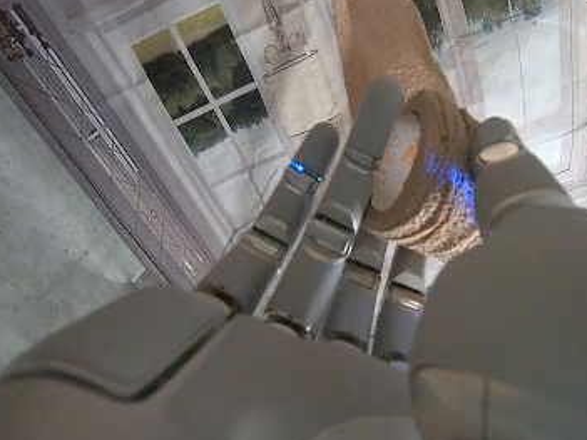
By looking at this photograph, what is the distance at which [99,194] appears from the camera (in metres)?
0.788

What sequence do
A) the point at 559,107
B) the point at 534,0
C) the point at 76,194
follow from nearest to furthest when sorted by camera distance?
1. the point at 534,0
2. the point at 559,107
3. the point at 76,194

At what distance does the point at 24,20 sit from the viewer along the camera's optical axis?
678 mm

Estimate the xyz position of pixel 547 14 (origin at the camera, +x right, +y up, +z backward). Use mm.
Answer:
(439, 329, -599)

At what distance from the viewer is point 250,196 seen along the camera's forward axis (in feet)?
2.669

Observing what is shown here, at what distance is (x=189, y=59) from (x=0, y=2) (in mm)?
252

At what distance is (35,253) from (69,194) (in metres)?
0.186

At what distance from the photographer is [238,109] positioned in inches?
29.53

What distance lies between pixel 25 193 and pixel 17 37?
0.826ft

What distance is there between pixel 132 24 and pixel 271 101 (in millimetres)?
237

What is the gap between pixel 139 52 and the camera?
715 mm

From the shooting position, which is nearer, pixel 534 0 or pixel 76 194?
pixel 534 0

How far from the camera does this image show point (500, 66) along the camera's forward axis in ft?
2.064

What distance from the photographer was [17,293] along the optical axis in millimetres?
690

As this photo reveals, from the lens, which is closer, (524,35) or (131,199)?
(524,35)

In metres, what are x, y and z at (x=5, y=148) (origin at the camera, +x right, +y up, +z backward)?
(-0.506, 0.114, -0.805)

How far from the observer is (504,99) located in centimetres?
64.8
